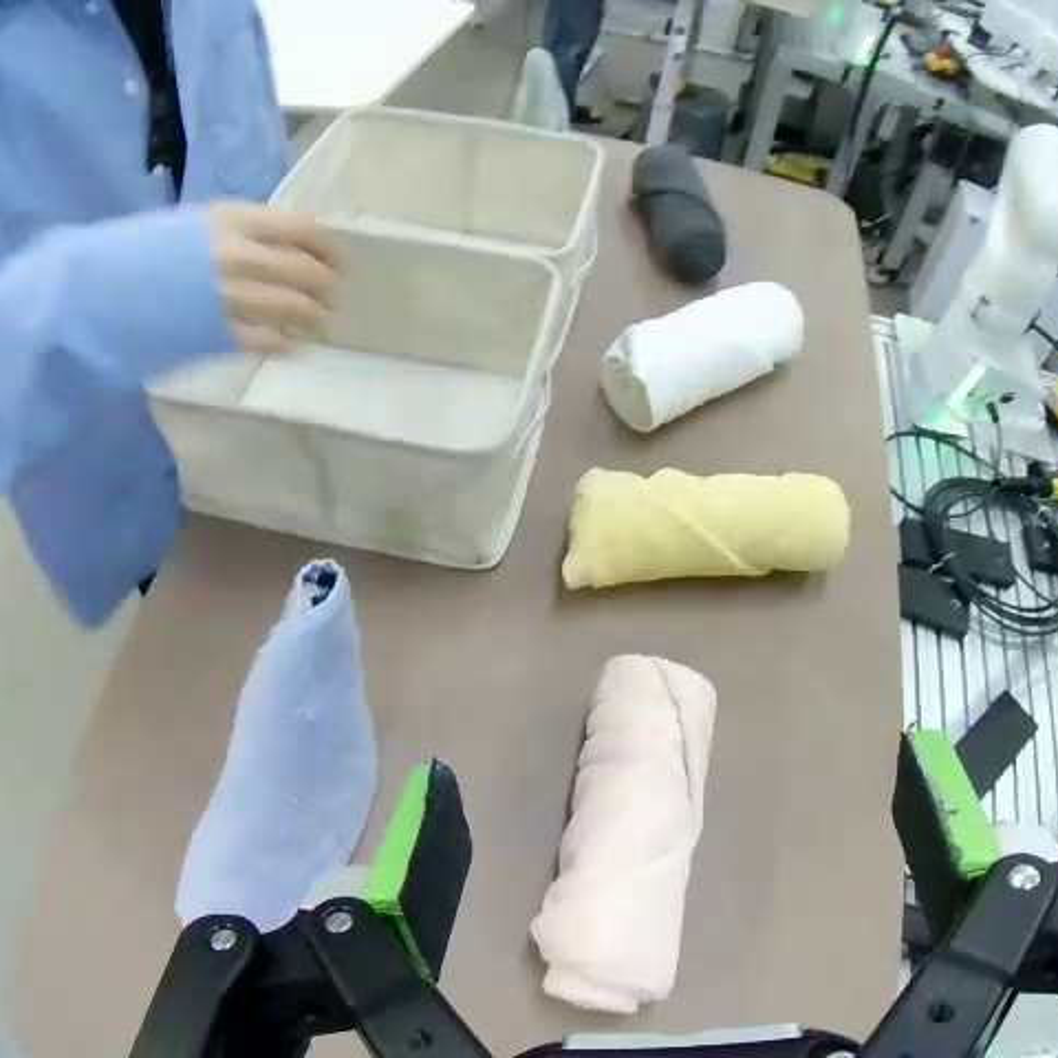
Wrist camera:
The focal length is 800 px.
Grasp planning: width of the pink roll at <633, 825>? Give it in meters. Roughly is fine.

0.08 m

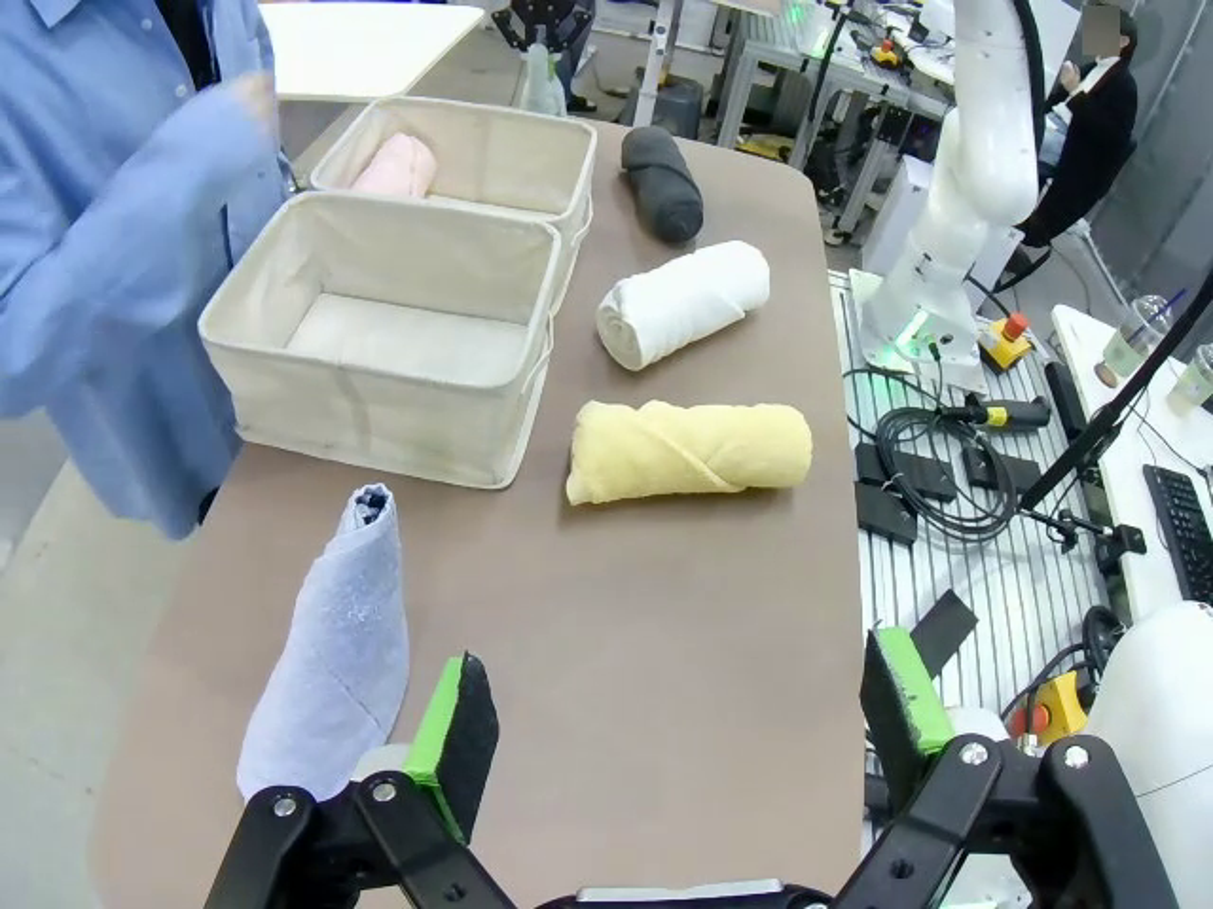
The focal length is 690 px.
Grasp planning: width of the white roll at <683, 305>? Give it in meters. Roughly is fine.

0.09 m

